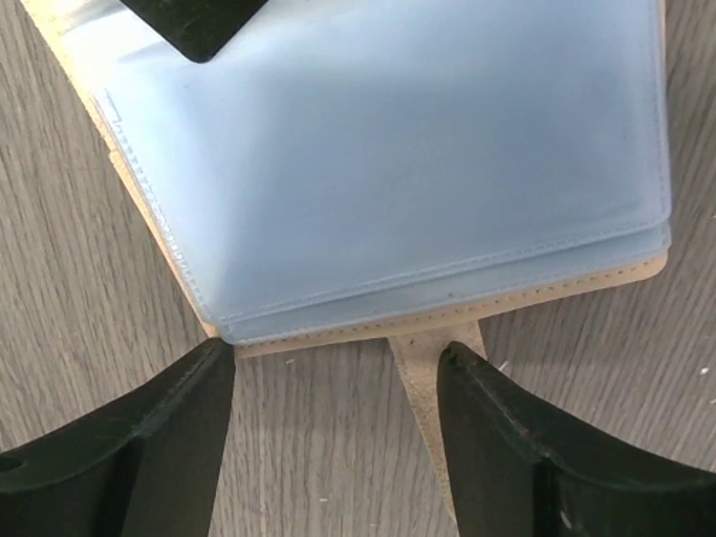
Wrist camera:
depth of the spot at pixel (388,223): 0.117 metres
the spot at pixel (412,131) or the spot at pixel (30,480) farther away: the spot at pixel (412,131)
larger camera distance the spot at pixel (235,253) or the spot at pixel (604,435): the spot at pixel (235,253)
estimated 3D distance, the spot at pixel (604,435) to the spot at pixel (385,416): 0.083 metres
the spot at pixel (385,416) camera distance: 0.164 metres
estimated depth of the spot at pixel (310,536): 0.197 metres
